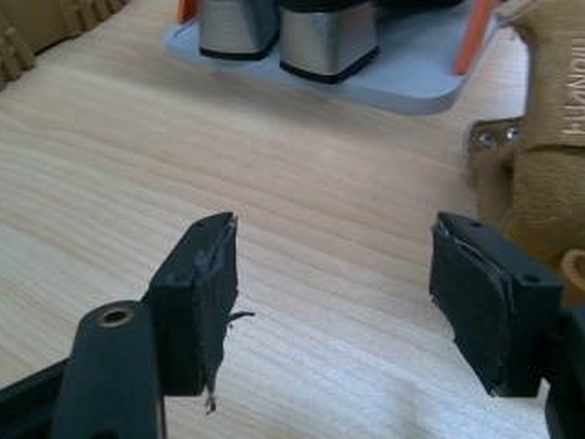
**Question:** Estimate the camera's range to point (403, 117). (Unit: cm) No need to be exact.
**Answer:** About 24 centimetres

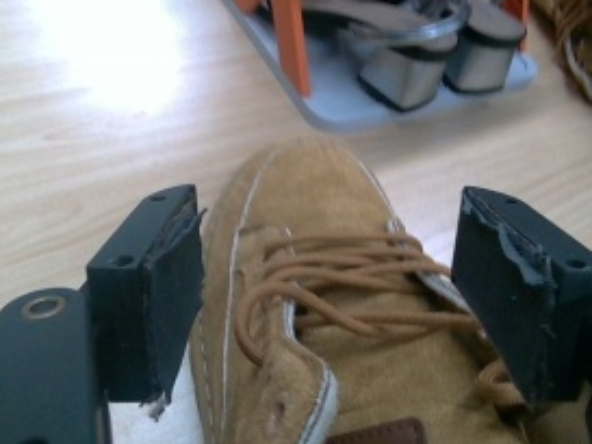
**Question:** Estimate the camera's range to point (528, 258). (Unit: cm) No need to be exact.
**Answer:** About 8 centimetres

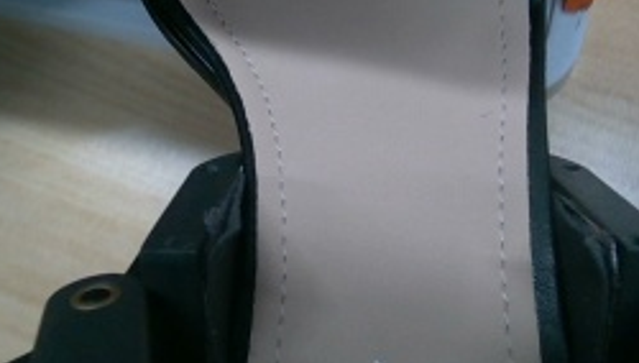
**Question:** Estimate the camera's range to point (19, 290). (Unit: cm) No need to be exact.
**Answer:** About 18 centimetres

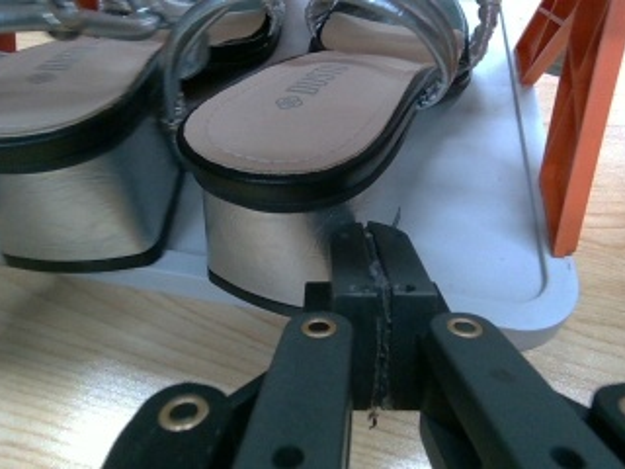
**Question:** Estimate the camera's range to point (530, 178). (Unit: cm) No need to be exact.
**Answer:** About 16 centimetres

